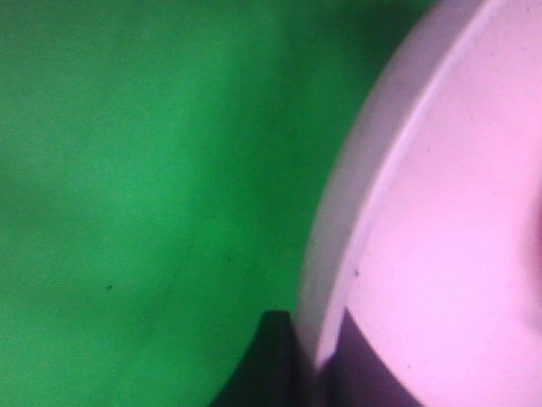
**Depth of the smooth pink plate at (459,181) from the viewer? No need to be exact. Reply in plain English.**
It's about 5 in away.

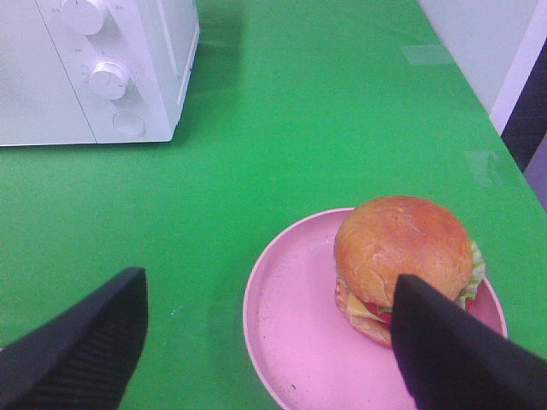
**Depth of the burger at (402,257) from the viewer? No need to be exact. Reply in plain English.**
It's about 12 in away.

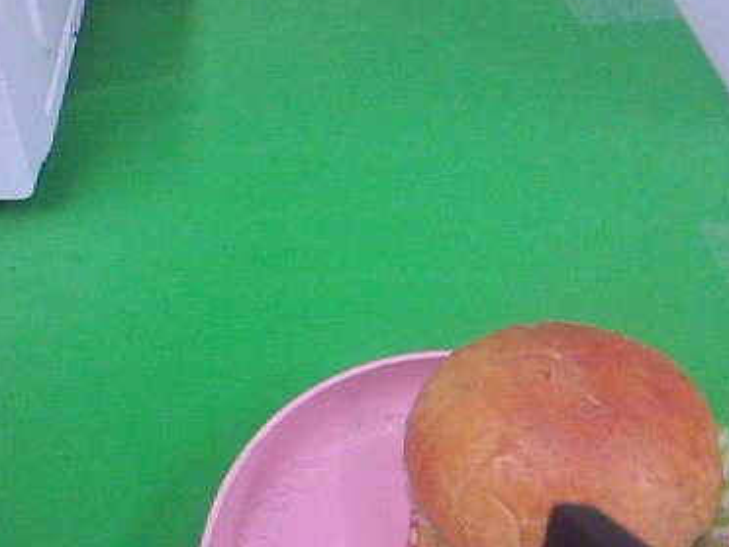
**Depth of the glossy brown-bunned burger at (561,444) from the viewer? No need to be exact. Reply in plain English.**
It's about 12 in away.

